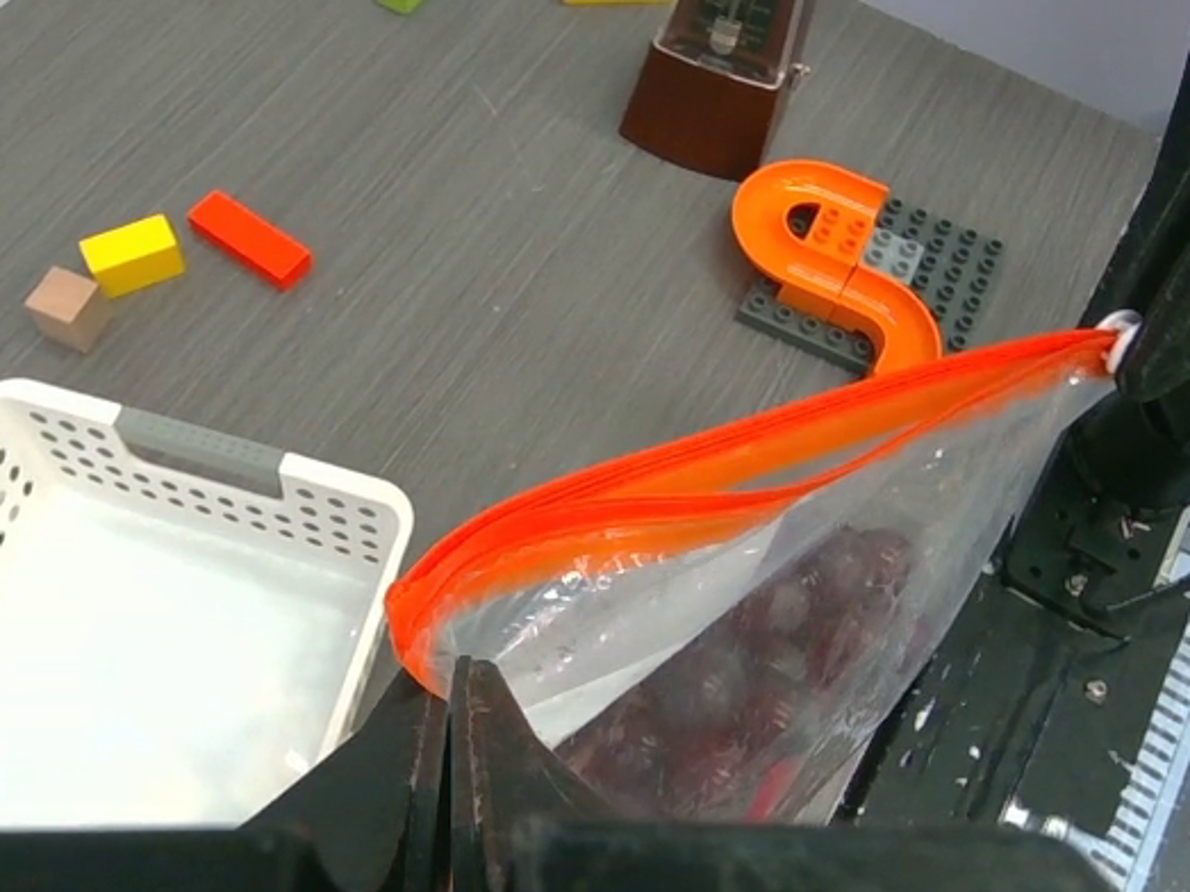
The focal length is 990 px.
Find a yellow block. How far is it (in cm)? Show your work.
Location: (130, 255)
Endpoints: (89, 271), (176, 242)
Span in pixels = √((176 − 89)² + (271 − 242)²) = 92 px
True span ≈ 5.0 cm
Depth = focal length × true span / span in pixels = 990 × 5.0 / 92 = 53.8 cm
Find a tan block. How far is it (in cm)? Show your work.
Location: (69, 308)
Endpoints: (49, 338), (89, 277)
Span in pixels = √((89 − 49)² + (338 − 277)²) = 73 px
True span ≈ 4.0 cm
Depth = focal length × true span / span in pixels = 990 × 4.0 / 73 = 54.2 cm
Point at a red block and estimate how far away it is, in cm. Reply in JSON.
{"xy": [224, 221], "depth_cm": 58.0}
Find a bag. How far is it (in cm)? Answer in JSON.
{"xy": [706, 597], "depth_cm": 19.1}
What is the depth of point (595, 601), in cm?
17.4
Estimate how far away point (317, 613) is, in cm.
49.6
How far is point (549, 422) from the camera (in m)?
0.55
